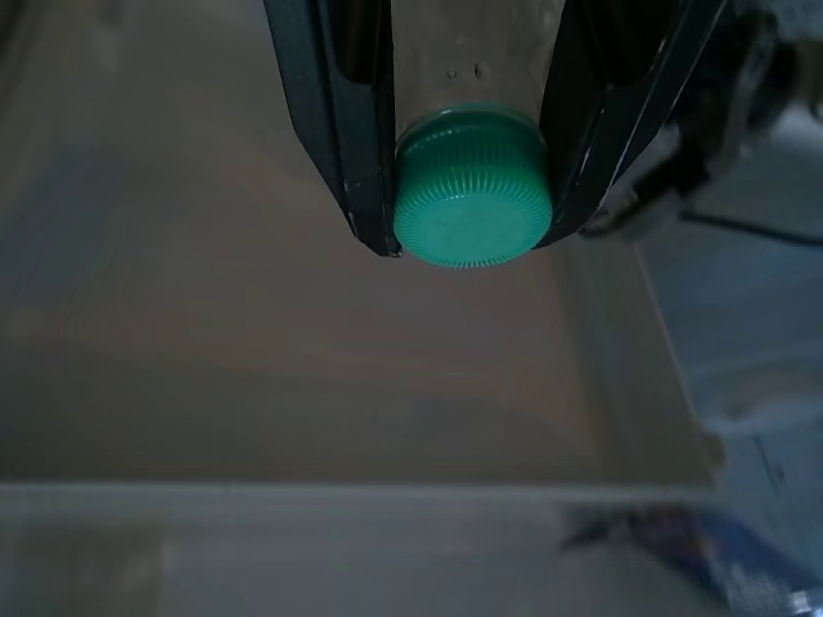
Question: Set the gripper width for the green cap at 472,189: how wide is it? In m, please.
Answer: 0.024 metres

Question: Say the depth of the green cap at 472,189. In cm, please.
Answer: Its depth is about 7.8 centimetres.

